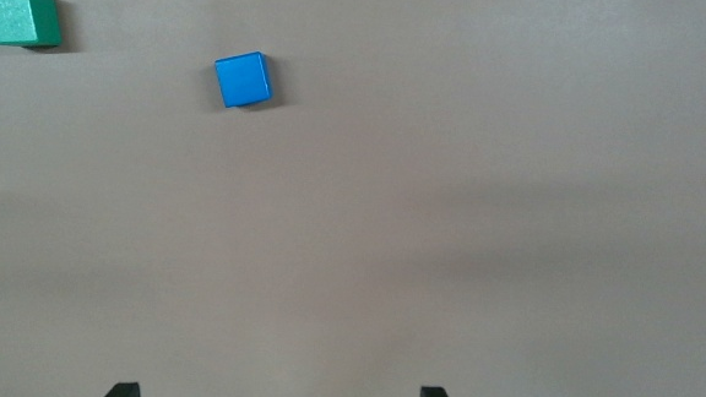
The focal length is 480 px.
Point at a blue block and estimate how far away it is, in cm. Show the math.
Position in the image: (244, 79)
Opposite edges: (220, 84), (268, 74)
Size in the image = sqrt((268 - 220)^2 + (84 - 74)^2) = 49 px
Actual size ≈ 5.2 cm
Depth = focal length * actual size / size in the image = 480 * 5.2 / 49 = 50.9 cm
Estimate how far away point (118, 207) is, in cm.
58.8
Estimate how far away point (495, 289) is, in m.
0.630
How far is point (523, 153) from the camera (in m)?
0.576
